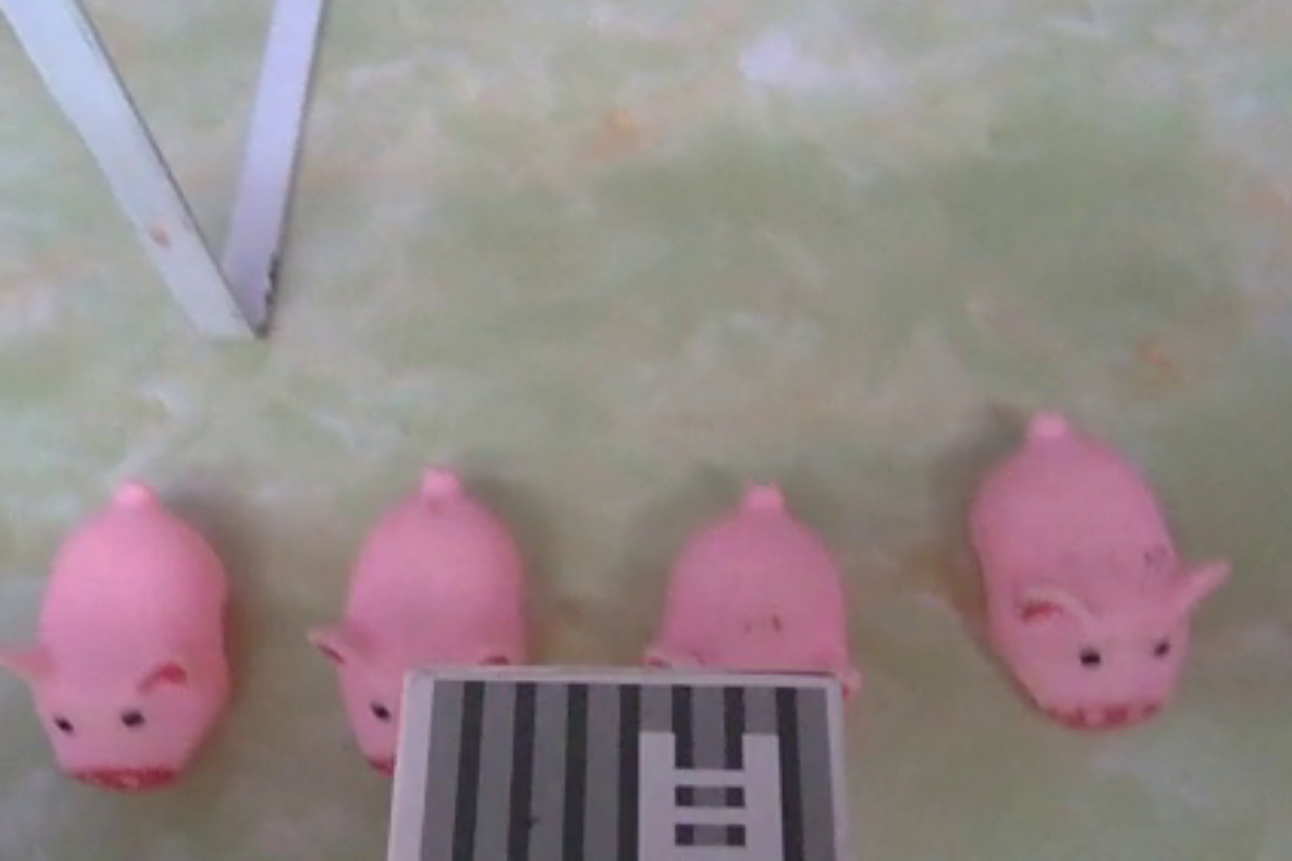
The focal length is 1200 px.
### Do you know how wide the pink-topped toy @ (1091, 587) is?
Width-wise, the pink-topped toy @ (1091, 587) comes in at 4.3 cm.

